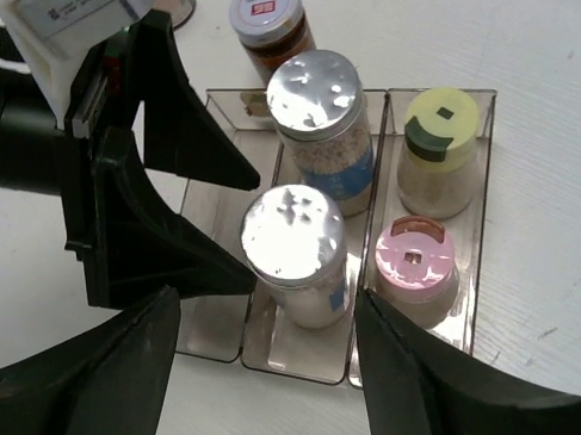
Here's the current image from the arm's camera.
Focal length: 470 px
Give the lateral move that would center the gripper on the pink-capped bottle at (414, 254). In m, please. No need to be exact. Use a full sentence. With respect to the gripper tips, the lateral displacement of the pink-capped bottle at (414, 254) is 0.08 m right.
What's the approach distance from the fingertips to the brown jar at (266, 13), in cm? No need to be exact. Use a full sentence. The axial distance from the jaws to the brown jar at (266, 13) is 31 cm.
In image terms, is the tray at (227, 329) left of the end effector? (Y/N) Y
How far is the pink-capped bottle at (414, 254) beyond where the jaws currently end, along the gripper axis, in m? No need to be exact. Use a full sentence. Depth-wise, along the approach, the pink-capped bottle at (414, 254) lies in front of the fingers by 0.09 m.
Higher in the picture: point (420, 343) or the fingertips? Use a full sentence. The fingertips are higher in the picture.
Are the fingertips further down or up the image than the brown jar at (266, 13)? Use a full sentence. The fingertips are further down in the image.
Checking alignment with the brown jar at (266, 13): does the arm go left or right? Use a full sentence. Horizontally, the brown jar at (266, 13) is offset from the gripper to the left.
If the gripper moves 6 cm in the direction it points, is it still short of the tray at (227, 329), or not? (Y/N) Y
